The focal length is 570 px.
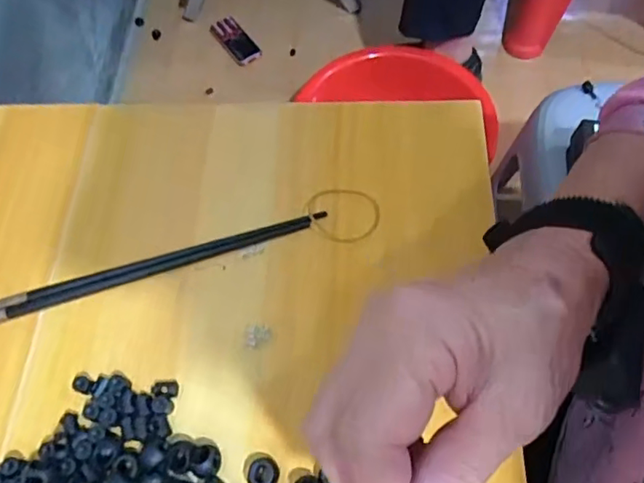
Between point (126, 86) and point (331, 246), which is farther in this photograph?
point (126, 86)

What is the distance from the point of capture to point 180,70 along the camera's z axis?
118.8 centimetres

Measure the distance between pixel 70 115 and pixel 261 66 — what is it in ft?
2.492

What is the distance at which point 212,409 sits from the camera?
1.133 feet

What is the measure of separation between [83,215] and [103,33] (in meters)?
0.836

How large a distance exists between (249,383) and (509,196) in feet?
2.463

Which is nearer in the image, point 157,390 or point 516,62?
point 157,390

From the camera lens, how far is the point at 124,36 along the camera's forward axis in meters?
1.202

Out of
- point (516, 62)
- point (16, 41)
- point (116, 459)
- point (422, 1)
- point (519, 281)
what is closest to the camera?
point (519, 281)

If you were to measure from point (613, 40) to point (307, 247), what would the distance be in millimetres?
1063

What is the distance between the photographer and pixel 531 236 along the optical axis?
0.795 ft

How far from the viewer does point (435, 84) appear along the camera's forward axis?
100.0 cm

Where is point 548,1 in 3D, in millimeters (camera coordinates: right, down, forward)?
(416, -441, 1003)

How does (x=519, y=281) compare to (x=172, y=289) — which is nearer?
(x=519, y=281)

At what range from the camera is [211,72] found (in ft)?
3.855

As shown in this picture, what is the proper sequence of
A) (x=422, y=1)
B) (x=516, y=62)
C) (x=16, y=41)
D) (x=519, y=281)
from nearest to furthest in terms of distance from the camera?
(x=519, y=281) → (x=16, y=41) → (x=422, y=1) → (x=516, y=62)

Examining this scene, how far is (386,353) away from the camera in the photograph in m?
0.194

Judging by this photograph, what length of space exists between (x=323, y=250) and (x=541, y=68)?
92.7 cm

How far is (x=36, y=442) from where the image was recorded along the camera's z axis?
347 millimetres

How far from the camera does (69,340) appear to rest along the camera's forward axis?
0.373 meters

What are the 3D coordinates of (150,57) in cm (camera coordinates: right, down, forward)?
(-35.8, -38.8, 122.1)

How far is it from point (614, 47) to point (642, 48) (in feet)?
0.188

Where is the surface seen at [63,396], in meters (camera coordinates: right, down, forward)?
(-0.155, 0.094, 0.359)
